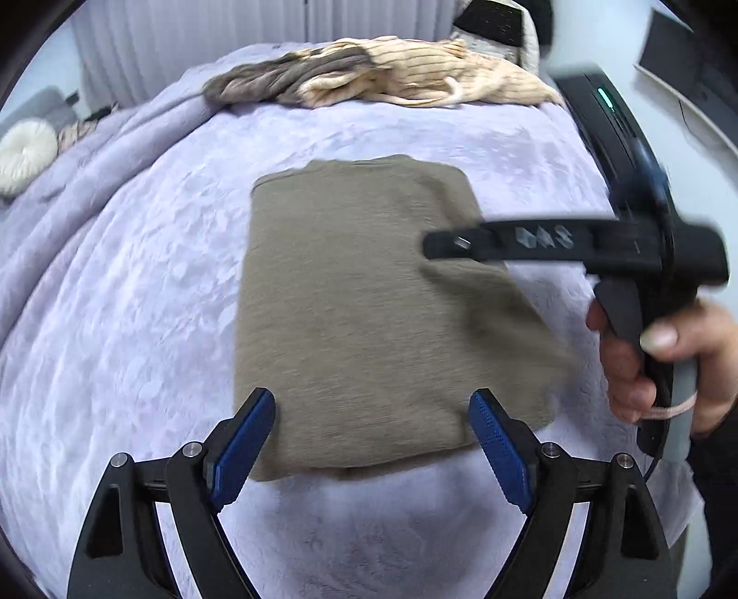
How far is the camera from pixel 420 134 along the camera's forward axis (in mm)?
323

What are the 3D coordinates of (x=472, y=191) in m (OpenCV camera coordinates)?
(0.092, -0.113, 0.232)

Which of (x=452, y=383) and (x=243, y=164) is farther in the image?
(x=243, y=164)

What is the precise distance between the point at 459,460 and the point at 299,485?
10.2 centimetres

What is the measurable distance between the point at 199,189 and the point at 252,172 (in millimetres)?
72

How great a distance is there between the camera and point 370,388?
0.143m

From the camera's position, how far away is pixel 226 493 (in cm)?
6.2

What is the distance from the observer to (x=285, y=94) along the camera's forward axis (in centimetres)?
38.2

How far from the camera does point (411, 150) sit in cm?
30.9

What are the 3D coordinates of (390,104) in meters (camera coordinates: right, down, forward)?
(0.033, -0.365, 0.395)

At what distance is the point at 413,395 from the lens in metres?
0.144

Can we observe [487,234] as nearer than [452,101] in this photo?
Yes

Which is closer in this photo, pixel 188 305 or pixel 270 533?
pixel 270 533

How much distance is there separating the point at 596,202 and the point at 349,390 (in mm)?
419

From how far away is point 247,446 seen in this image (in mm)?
85

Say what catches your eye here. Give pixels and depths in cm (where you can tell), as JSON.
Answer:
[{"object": "lavender blanket", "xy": [138, 276], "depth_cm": 23.4}, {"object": "taupe knit garment", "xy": [369, 286], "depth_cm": 17.7}, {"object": "green light", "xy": [603, 94]}]

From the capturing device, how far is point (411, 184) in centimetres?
23.8

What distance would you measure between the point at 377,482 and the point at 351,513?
0.088ft
